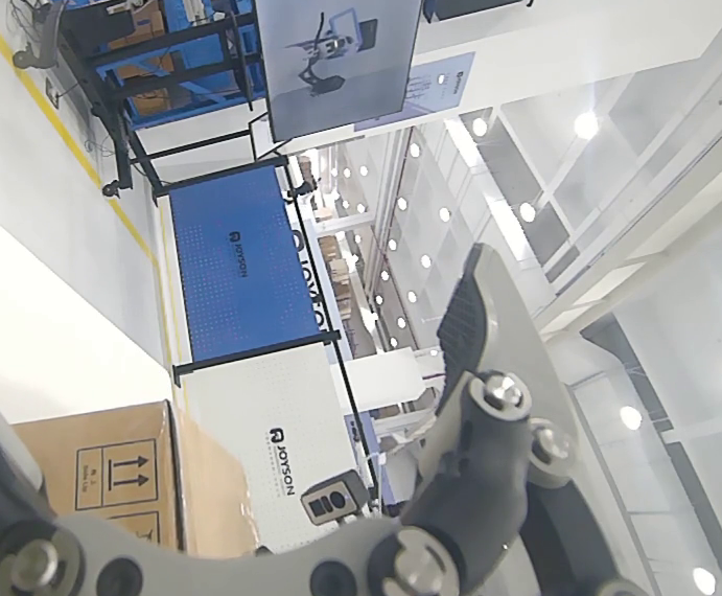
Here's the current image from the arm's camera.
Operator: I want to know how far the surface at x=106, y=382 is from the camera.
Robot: 0.59 m
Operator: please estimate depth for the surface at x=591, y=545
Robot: 0.08 m
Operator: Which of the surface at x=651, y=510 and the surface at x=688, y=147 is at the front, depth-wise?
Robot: The surface at x=688, y=147
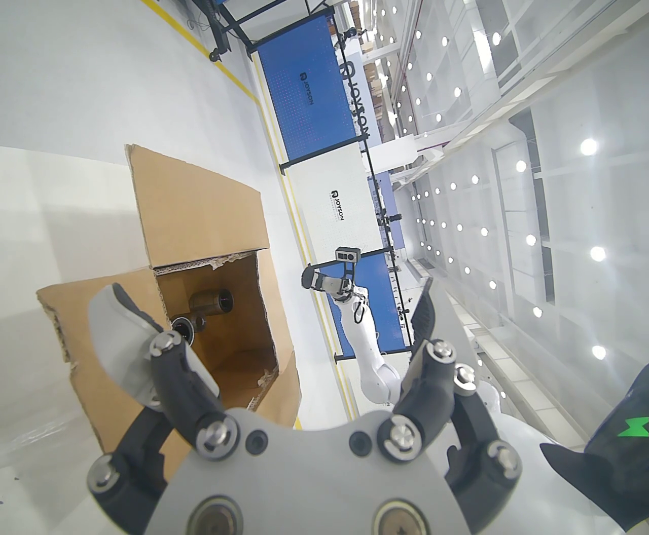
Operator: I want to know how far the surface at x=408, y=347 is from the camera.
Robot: 3.34 m
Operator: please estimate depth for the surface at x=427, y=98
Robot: 6.06 m
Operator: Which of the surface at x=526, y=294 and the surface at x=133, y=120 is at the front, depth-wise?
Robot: The surface at x=133, y=120
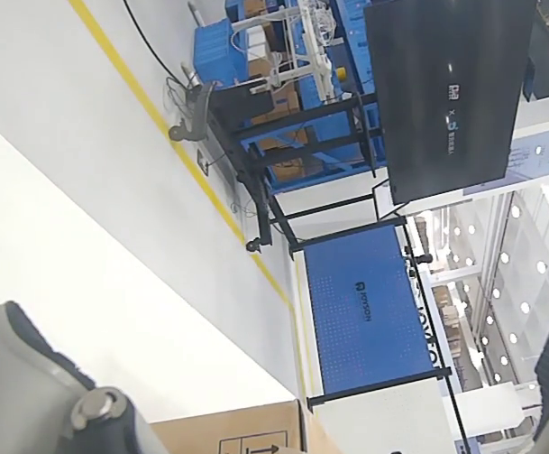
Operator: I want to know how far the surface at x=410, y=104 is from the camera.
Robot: 2.46 m
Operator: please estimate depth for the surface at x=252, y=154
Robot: 3.03 m
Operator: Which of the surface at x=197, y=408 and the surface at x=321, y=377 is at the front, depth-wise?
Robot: The surface at x=197, y=408
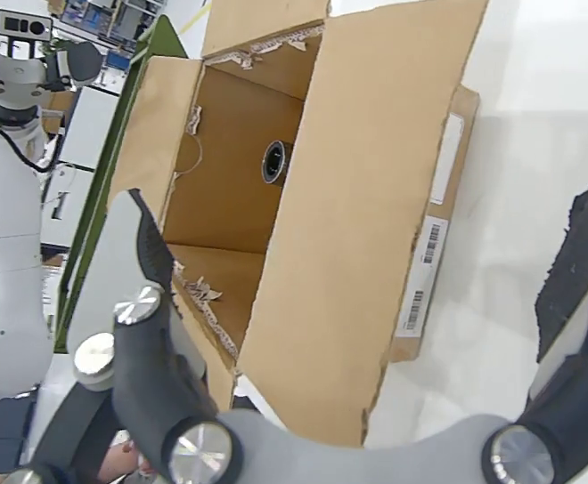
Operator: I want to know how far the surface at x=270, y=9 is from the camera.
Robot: 0.32 m
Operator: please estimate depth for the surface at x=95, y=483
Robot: 0.08 m
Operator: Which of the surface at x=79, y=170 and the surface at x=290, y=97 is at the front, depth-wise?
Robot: The surface at x=290, y=97
